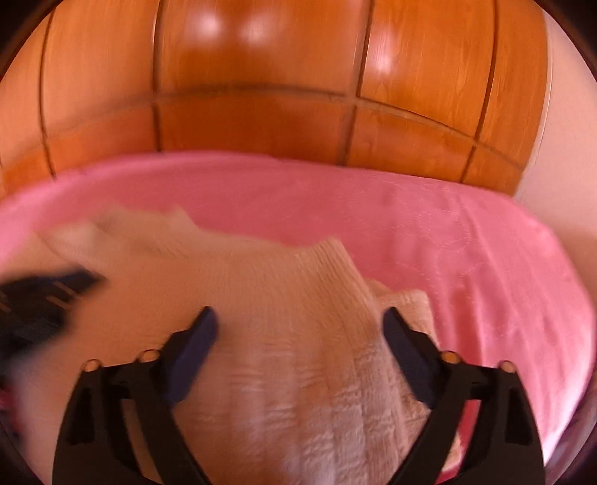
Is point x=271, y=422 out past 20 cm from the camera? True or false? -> false
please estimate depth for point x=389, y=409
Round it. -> around 10 cm
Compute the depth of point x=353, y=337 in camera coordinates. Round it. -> around 13 cm
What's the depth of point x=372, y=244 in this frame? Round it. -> around 25 cm
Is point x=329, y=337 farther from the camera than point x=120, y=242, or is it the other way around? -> point x=120, y=242
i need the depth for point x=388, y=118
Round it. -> around 40 cm
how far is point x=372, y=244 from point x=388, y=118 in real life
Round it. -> around 33 cm
